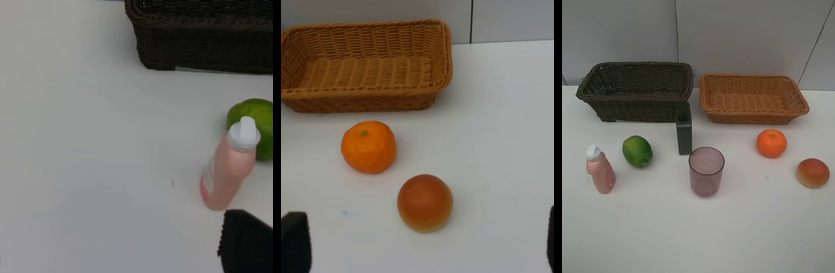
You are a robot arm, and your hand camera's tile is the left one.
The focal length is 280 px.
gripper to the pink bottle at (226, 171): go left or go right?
Right
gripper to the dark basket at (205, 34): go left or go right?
Right
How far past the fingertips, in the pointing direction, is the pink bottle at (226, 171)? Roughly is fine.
~7 inches
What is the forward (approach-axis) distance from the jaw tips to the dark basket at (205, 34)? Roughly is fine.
~14 inches
